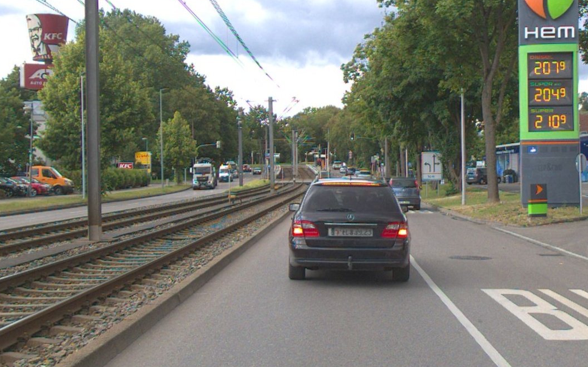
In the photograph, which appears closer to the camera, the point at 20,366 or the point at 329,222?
the point at 20,366

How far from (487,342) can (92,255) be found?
9.34 meters

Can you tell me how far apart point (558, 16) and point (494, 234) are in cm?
1039

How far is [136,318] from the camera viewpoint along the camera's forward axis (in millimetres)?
8693

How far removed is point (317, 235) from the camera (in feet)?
39.9

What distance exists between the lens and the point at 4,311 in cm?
1033

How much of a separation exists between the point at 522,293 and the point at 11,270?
24.7ft

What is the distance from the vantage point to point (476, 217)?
30856mm

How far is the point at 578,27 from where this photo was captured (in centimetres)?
3631

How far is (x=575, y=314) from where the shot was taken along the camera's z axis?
32.4 ft

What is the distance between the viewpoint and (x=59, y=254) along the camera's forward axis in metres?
16.7

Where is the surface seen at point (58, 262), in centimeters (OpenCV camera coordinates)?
(-399, 129, 1557)

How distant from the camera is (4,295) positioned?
11.3m

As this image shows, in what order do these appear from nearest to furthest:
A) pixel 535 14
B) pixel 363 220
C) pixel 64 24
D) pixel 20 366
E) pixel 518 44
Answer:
pixel 20 366 < pixel 363 220 < pixel 535 14 < pixel 518 44 < pixel 64 24

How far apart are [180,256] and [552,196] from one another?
59.9 feet

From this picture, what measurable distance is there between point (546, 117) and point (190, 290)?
72.9 ft

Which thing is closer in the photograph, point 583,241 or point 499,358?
point 499,358

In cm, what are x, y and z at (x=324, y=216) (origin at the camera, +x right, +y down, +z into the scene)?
(41, 42, 1208)

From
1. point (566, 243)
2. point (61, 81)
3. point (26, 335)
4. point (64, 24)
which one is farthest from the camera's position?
point (64, 24)

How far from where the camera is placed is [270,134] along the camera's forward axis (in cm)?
7292

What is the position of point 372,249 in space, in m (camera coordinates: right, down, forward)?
(1.06, 0.84, 12.04)

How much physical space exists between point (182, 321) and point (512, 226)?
19.4 m

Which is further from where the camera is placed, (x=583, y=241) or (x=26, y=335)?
(x=583, y=241)
